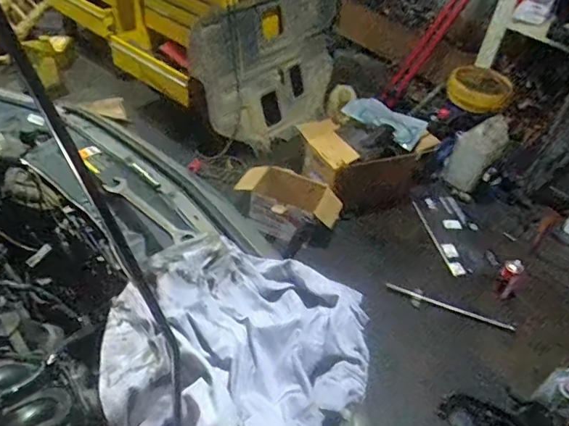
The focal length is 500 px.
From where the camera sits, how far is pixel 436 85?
2.583m

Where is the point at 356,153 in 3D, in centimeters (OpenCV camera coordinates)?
(31.0, -25.9, 216.6)

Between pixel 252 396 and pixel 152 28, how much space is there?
7.809 feet

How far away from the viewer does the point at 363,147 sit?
2147 millimetres

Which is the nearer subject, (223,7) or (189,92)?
(223,7)

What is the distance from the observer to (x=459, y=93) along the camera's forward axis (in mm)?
2524

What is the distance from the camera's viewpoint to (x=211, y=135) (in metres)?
2.596

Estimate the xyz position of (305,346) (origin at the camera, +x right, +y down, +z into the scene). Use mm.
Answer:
(27, 177, 661)

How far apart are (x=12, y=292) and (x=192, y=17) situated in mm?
1827

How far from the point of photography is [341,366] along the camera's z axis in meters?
0.669

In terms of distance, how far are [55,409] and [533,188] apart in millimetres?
2223

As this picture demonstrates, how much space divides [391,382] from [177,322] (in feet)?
3.769

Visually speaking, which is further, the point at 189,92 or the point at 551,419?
the point at 189,92

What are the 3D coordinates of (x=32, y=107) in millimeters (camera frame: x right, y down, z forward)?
(-597, -250, 1148)

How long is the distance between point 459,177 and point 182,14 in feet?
5.273

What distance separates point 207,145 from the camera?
2668 millimetres

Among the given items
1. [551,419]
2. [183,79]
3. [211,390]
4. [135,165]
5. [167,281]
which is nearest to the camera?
[211,390]

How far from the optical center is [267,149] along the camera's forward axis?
251.8cm

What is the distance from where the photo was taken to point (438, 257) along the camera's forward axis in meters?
2.185

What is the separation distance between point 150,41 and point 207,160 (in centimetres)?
72.0

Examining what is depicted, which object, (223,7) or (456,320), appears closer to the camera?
(456,320)

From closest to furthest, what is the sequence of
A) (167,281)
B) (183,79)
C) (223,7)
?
1. (167,281)
2. (223,7)
3. (183,79)

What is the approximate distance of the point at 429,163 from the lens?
2.289 m
